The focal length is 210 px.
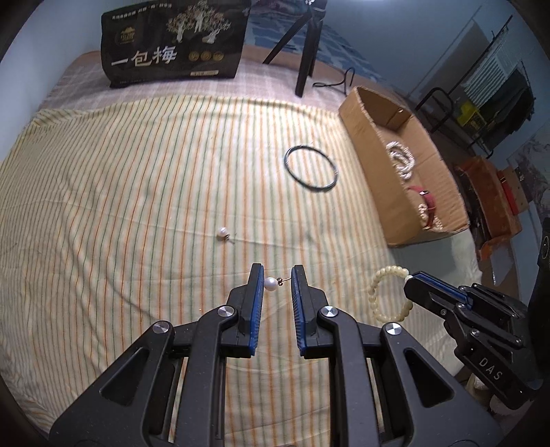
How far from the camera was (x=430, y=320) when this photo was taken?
214 millimetres

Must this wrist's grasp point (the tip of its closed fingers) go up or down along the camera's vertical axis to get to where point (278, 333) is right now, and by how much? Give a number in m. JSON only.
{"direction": "down", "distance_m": 0.067}

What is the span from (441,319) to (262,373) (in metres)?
0.276

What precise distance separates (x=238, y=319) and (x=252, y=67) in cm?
42.4

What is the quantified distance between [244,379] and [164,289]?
103mm

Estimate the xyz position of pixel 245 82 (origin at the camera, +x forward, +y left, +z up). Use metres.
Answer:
(0.305, 0.051, 0.228)

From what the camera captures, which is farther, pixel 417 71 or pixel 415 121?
pixel 417 71

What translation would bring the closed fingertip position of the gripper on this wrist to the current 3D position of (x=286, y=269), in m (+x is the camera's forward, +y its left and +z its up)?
(0.061, -0.010, -0.014)

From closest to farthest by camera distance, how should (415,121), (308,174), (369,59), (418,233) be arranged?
(418,233)
(308,174)
(415,121)
(369,59)

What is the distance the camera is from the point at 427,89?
1.469 m

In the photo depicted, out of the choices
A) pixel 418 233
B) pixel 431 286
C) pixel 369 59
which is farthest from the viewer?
pixel 369 59

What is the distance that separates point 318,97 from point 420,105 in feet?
6.193

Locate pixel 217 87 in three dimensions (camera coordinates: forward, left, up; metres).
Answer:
(0.282, 0.092, 0.207)

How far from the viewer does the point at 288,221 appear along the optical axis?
0.700 feet

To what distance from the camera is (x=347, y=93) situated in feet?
1.297

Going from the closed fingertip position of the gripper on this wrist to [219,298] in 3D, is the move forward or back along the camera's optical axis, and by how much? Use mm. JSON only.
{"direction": "forward", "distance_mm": 35}

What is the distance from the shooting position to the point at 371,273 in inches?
8.52

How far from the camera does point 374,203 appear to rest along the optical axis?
0.260 m

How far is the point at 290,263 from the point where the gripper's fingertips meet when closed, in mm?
67

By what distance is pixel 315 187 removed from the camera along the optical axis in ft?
0.782

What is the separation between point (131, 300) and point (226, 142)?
0.196 meters

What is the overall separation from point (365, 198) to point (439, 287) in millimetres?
164

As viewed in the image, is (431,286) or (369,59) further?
(369,59)

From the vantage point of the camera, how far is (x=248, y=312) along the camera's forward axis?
78mm

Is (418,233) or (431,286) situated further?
(418,233)

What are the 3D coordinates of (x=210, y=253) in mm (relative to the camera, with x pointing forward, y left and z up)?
(178, 57, -32)

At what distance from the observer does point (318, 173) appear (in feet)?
0.832
